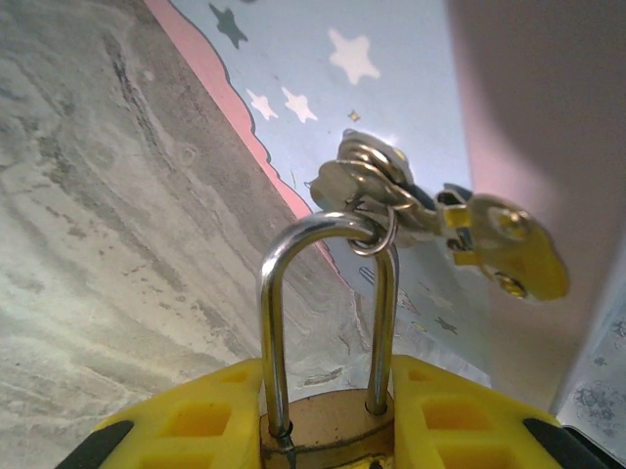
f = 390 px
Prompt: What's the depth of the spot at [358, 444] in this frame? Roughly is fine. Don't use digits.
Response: Seven centimetres

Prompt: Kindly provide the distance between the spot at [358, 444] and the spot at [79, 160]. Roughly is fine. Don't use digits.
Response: Seven centimetres

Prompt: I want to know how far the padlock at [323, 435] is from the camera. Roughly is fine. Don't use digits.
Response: Seven centimetres

